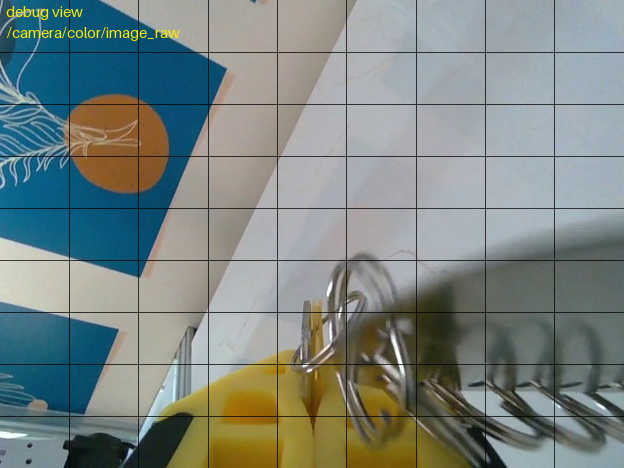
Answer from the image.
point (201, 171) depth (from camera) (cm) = 68.1
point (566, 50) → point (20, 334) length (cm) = 89.9
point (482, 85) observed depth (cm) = 26.3
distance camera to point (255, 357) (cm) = 43.7
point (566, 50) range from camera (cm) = 21.2
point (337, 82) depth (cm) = 52.4
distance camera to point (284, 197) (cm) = 55.0
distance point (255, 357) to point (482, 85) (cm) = 35.0
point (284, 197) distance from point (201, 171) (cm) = 21.3
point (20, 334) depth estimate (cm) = 71.3
